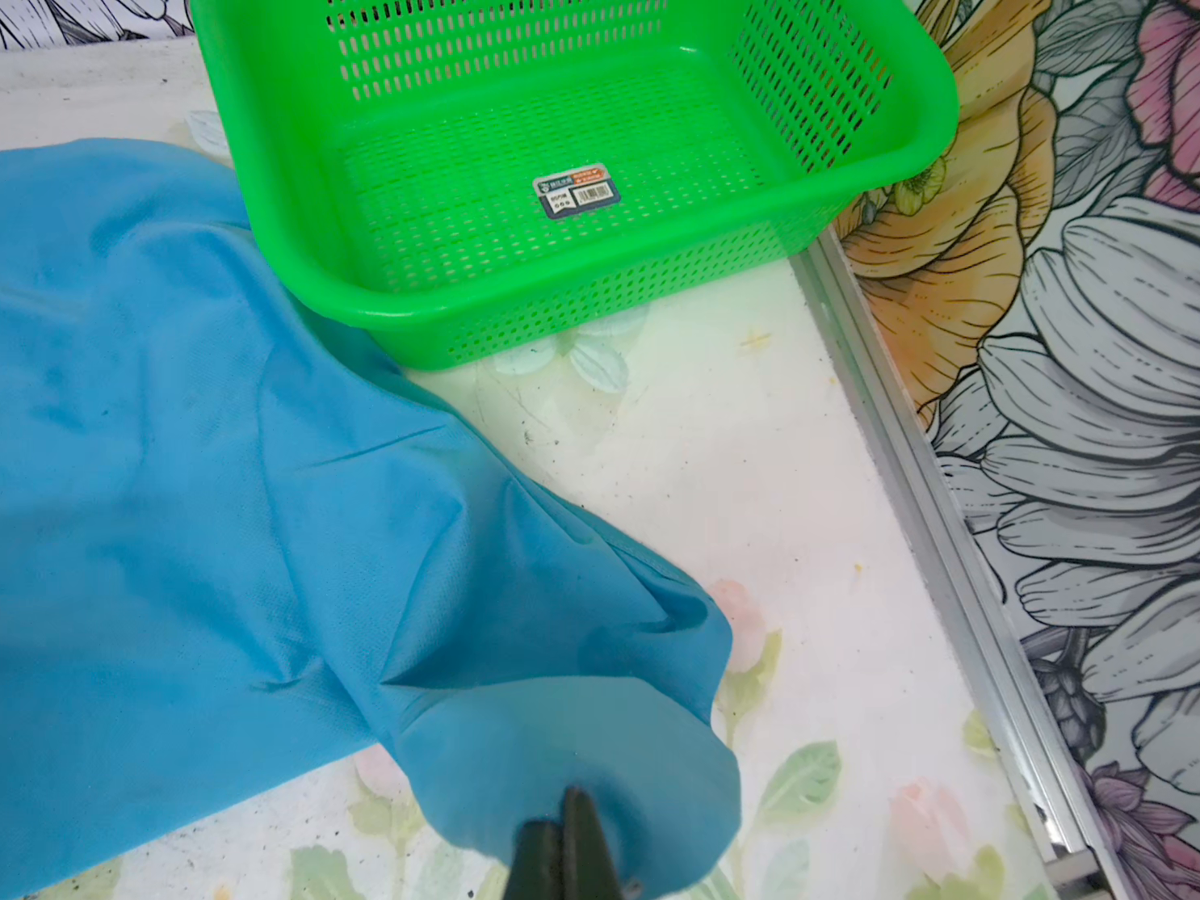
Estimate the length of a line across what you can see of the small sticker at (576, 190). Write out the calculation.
True size ≈ 5.4 cm
Opposite edges: (539, 200), (613, 182)
Apparent size = √((613 − 539)² + (200 − 182)²) = 76 px
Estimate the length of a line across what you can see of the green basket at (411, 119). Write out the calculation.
True size ≈ 30.9 cm
Opposite edges: (241, 184), (887, 184)
Apparent size = 887 − 241 = 646 px
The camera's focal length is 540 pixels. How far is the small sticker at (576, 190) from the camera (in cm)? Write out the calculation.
Depth = focal length × true size / apparent size = 540 × 5.4 / 76 = 38.4 cm
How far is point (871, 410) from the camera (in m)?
0.356
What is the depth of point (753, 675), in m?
0.287
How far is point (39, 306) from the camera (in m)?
0.301
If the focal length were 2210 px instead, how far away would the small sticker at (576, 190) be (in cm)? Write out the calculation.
Depth = focal length × true size / apparent size = 2210 × 5.4 / 76 = 157.0 cm
